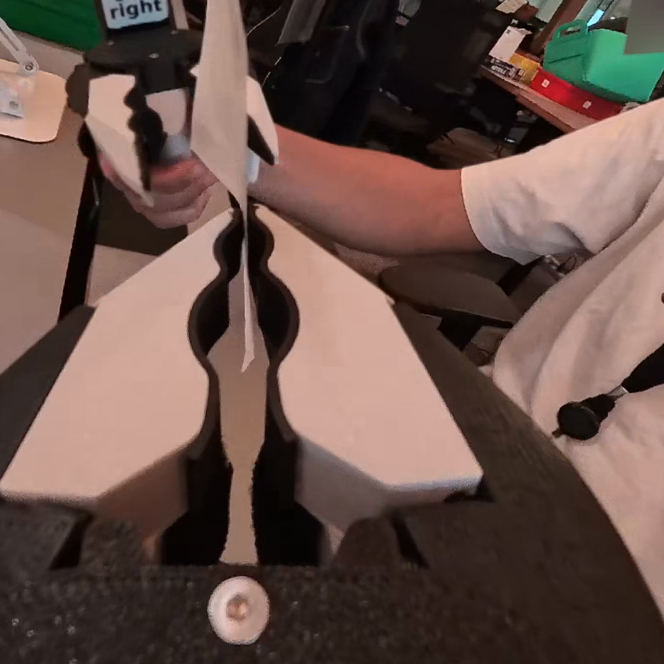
Q1. Camera-to-point (171, 446) range? Use metres.
A1. 0.070 m

Q2. Camera-to-point (279, 60) range? Use metres.
A2. 1.352 m

Q3. Camera-to-point (344, 175) range? Use metres.
A3. 0.524 m

Q4. Camera-to-point (424, 226) range? Use metres.
A4. 0.566 m

Q5. Camera-to-point (286, 342) range? Use metres.
A5. 0.093 m

Q6. Camera-to-point (502, 29) range? Use metres.
A6. 2.242 m

Q7. Is the camera more than 2 m away from point (254, 43)?
A7. No

Q8. distance from point (424, 226) to point (279, 60)? Use metres.
A8. 1.059 m

